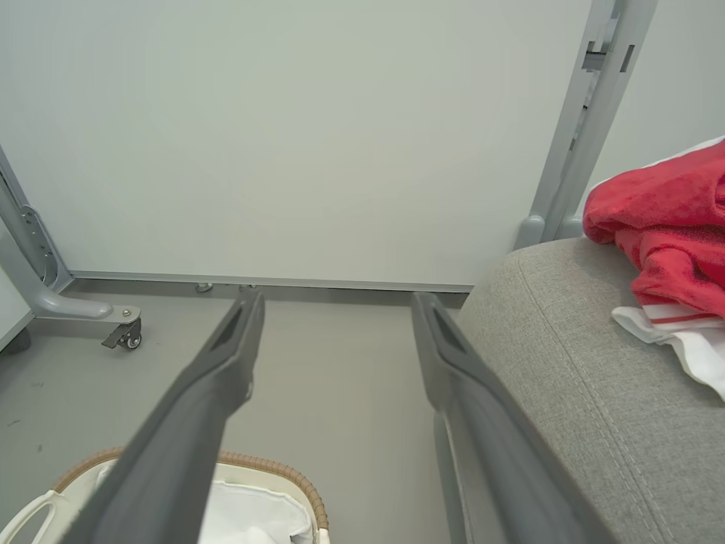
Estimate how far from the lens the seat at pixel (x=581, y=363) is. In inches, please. 11.3 in
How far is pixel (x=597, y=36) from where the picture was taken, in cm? 52.3 cm
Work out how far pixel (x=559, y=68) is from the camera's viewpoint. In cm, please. 54.4 cm
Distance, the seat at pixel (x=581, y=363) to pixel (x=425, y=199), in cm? 42.4 cm
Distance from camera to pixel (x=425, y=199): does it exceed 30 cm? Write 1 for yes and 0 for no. 1
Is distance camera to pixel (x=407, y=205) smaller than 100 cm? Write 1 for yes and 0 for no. 1
